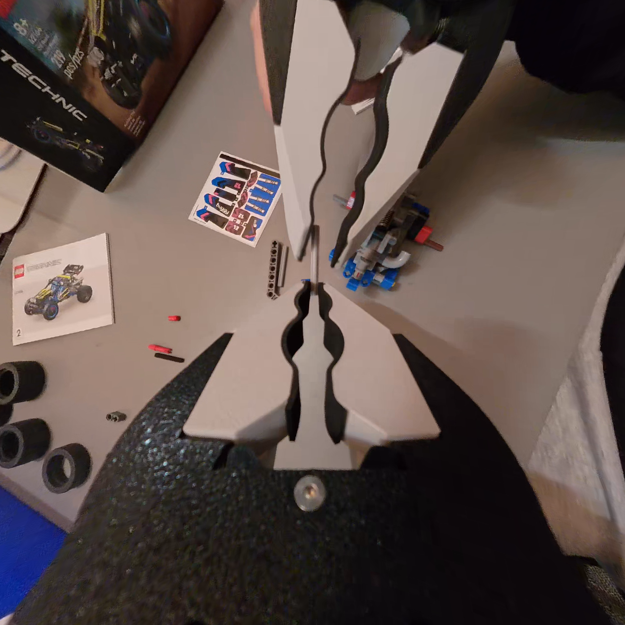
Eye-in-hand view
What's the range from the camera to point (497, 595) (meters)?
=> 0.039
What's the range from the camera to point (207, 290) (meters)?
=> 0.262
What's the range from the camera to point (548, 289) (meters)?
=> 0.202
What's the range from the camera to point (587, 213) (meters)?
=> 0.202
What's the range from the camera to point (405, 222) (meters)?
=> 0.212
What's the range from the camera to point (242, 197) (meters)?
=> 0.266
